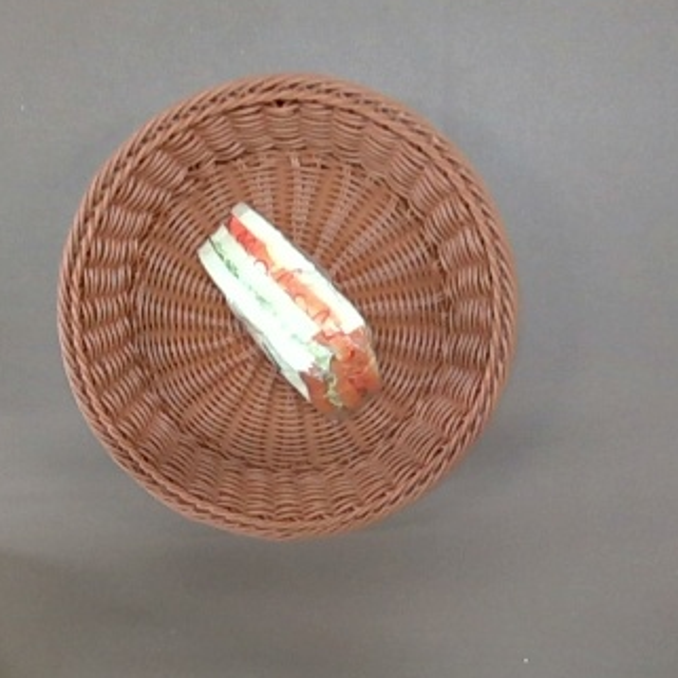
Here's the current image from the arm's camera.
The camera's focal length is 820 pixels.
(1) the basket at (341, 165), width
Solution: 28.8 cm
